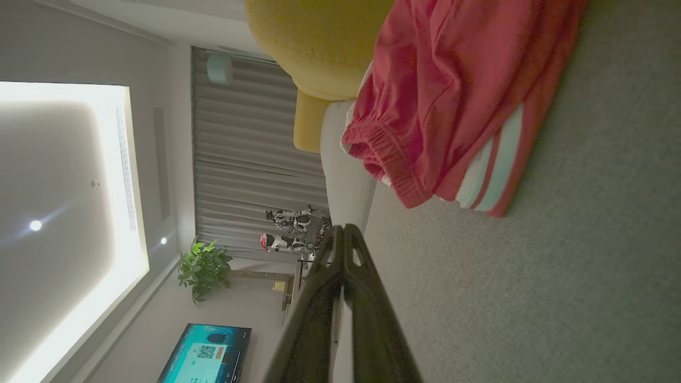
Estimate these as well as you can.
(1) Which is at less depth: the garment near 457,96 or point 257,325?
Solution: the garment near 457,96
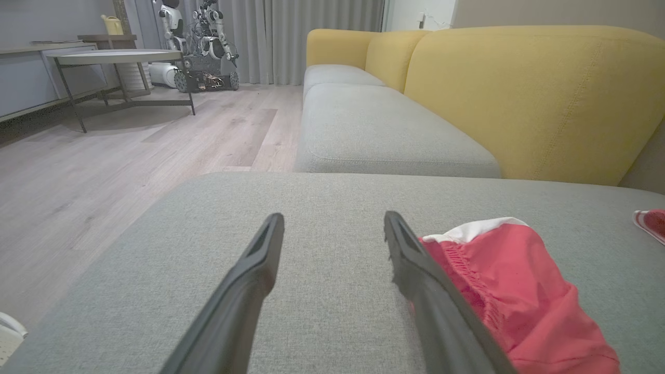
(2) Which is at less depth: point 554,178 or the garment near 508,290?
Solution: the garment near 508,290
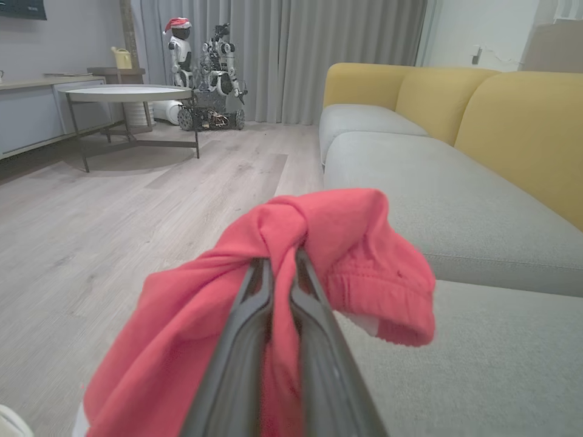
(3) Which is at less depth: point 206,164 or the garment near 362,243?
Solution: the garment near 362,243
